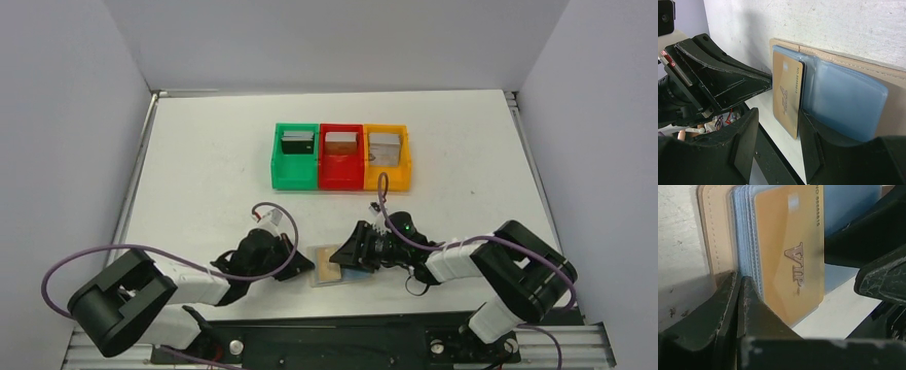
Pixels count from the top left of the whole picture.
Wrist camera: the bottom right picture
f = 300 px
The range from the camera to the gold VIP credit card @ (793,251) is 7in.
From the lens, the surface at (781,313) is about 7in away.
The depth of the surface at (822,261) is 8in.
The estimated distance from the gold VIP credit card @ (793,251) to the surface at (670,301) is 3in.
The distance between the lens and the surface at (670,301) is 5in.
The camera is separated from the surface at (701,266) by 5in.
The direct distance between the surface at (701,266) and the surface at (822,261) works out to 3in.
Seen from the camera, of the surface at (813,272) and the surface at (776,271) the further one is the surface at (813,272).
